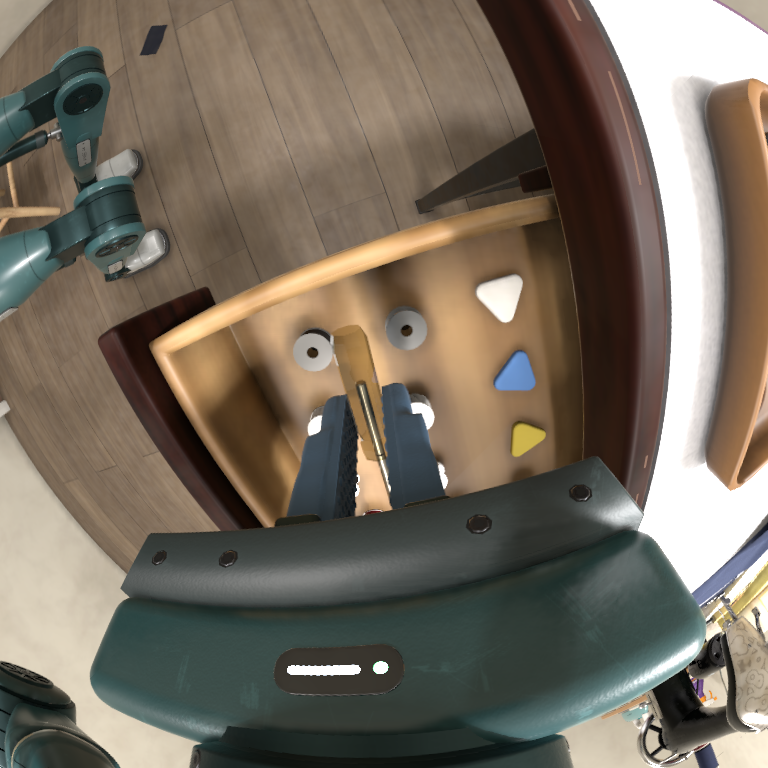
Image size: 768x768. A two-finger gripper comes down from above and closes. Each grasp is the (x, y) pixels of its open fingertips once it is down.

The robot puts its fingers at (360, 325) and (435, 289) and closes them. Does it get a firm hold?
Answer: No

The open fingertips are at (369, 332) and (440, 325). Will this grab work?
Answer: Yes

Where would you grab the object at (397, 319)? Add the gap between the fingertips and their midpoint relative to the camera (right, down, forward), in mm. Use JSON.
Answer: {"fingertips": [[366, 341], [443, 312]], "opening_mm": 43, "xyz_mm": [11, -30, 173]}

